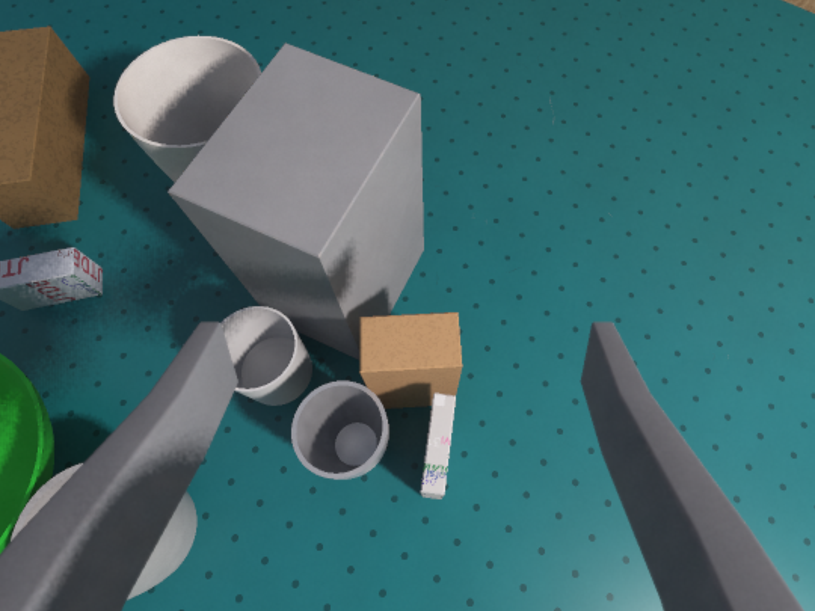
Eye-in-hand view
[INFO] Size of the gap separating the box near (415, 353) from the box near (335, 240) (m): 0.01
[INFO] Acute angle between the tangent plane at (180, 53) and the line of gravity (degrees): 1
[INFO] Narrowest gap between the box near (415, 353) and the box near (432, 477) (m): 0.01
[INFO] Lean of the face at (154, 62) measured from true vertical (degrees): 2
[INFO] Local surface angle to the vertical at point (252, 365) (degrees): 89
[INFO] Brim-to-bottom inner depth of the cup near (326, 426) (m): 0.07
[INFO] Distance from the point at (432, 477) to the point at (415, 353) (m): 0.06
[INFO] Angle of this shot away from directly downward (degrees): 21
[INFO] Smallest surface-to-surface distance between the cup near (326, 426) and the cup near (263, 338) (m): 0.02
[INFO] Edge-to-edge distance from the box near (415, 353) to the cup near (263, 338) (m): 0.04
